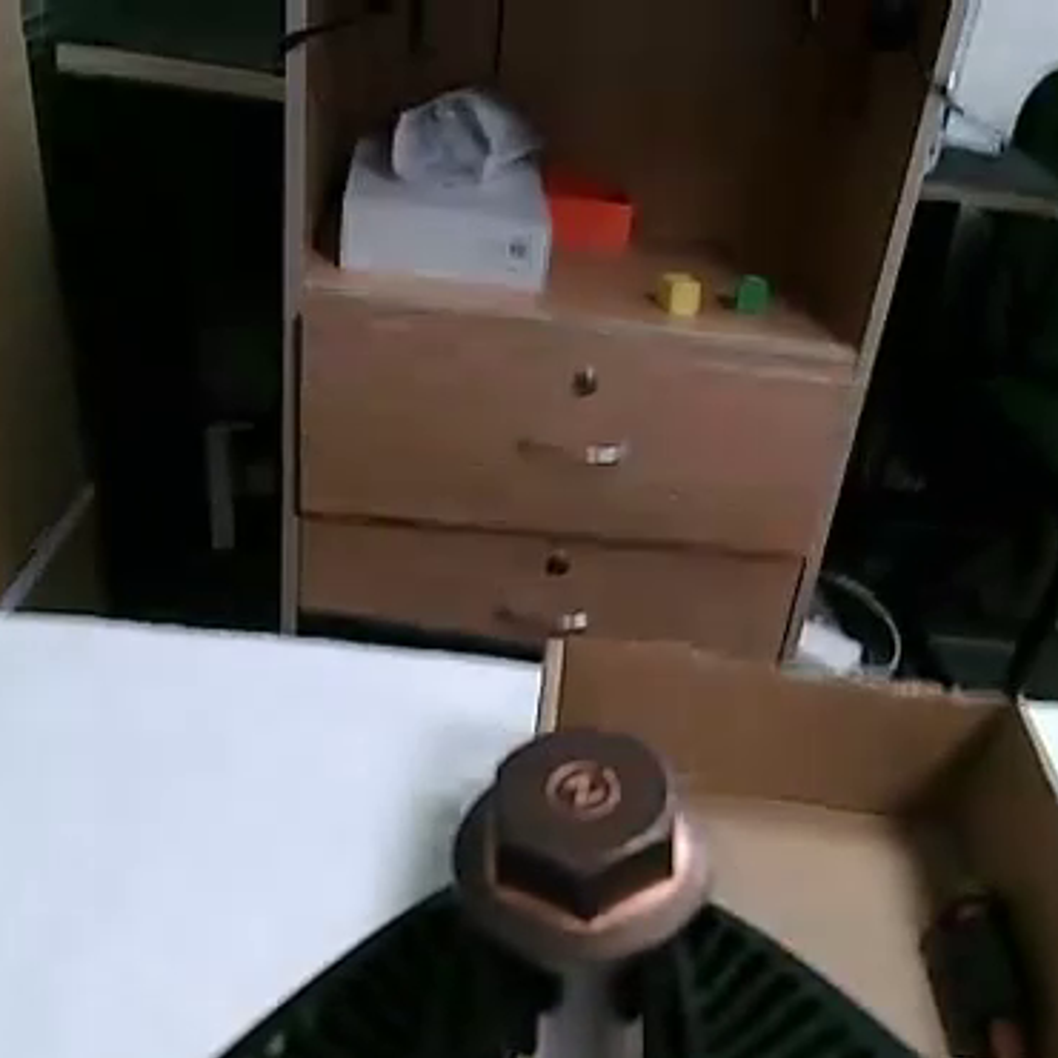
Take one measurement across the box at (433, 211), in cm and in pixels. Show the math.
Actual size ≈ 20.1 cm
Edges: (344, 201), (546, 225)
Apparent size = √((546 - 344)² + (225 - 201)²) = 203 px
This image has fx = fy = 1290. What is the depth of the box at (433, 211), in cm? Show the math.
Distance = focal length × actual size / apparent size = 1290 × 20.1 / 203 = 127.7 cm
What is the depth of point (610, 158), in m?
1.50
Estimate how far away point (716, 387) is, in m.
1.26
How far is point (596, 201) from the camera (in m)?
1.48
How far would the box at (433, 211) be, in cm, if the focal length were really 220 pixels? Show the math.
Distance = focal length × actual size / apparent size = 220 × 20.1 / 203 = 21.8 cm
